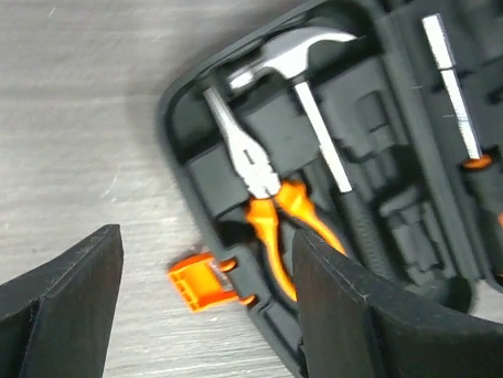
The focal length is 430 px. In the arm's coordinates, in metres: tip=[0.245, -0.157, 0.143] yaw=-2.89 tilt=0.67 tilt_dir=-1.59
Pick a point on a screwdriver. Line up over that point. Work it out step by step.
Screwdriver: pixel (500, 223)
Spot straight below the gripper: (172, 177)
Offset right in the image: about 0.219 m
Offset up in the image: about -0.038 m
Image right, in the arm's axes = (cos(yaw), sin(yaw)) = (cos(-2.89), sin(-2.89)) = (-0.969, -0.249)
Image up, in the arm's axes = (-sin(yaw), cos(yaw)) = (0.249, -0.969)
Move = offset right * image right + offset up * image up = 0.219 * (-0.969, -0.249) + (-0.038) * (0.249, -0.969) = (-0.222, -0.018) m
Goal = tip + move = (0.245, -0.157) + (-0.222, -0.018) = (0.023, -0.175) m
Length of the move = sqrt((-0.222)^2 + (-0.018)^2) = 0.223 m
Lined up before moving (within 0.02 m)? 0.223 >= 0.02, so no
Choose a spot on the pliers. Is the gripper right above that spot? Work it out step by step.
Pliers: pixel (271, 191)
Spot straight below the gripper: (172, 177)
Offset right in the image: about 0.061 m
Offset up in the image: about -0.013 m
Image right, in the arm's axes = (cos(yaw), sin(yaw)) = (cos(-2.89), sin(-2.89)) = (-0.969, -0.249)
Image up, in the arm's axes = (-sin(yaw), cos(yaw)) = (0.249, -0.969)
Move = offset right * image right + offset up * image up = 0.061 * (-0.969, -0.249) + (-0.013) * (0.249, -0.969) = (-0.062, -0.003) m
Goal = tip + move = (0.245, -0.157) + (-0.062, -0.003) = (0.183, -0.160) m
Length of the move = sqrt((-0.062)^2 + (-0.003)^2) = 0.062 m
Lined up (within 0.02 m)? 0.062 >= 0.02, so no
